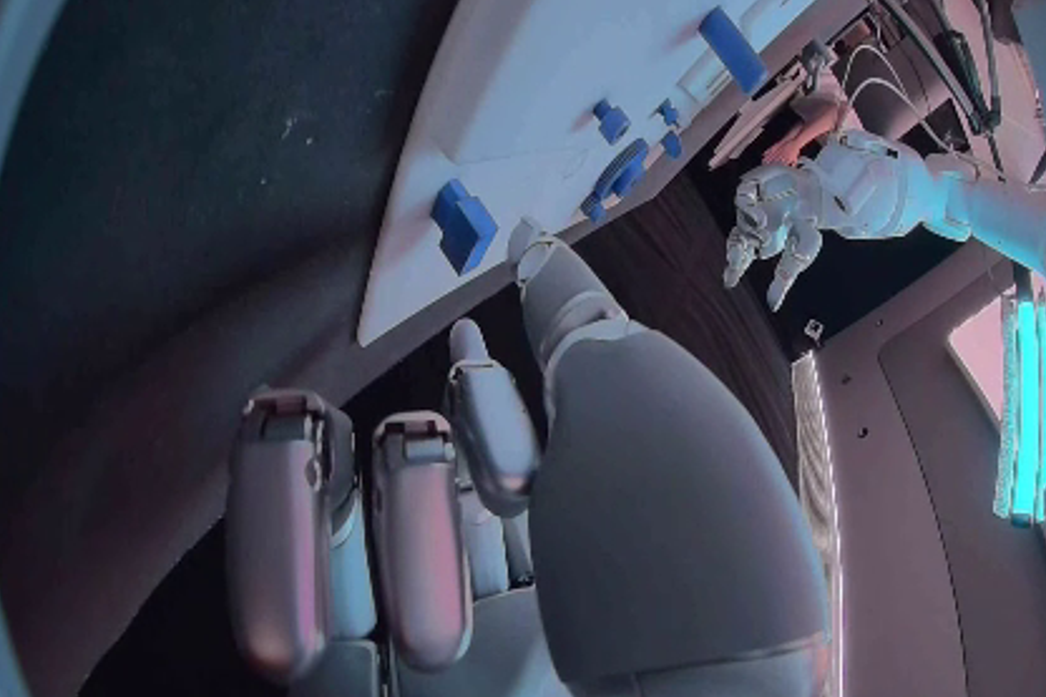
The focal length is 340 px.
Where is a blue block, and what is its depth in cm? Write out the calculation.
Location: (468, 230)
Endpoints: (441, 245), (482, 204)
Apparent span = √((482 − 441)² + (245 − 204)²) = 58 px
Real span ≈ 2.2 cm
Distance from the camera = focal length × real span ÷ apparent span = 340 × 2.2 ÷ 58 = 12.9 cm
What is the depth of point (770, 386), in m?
2.02
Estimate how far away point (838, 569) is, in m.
1.29
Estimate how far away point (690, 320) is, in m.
1.53
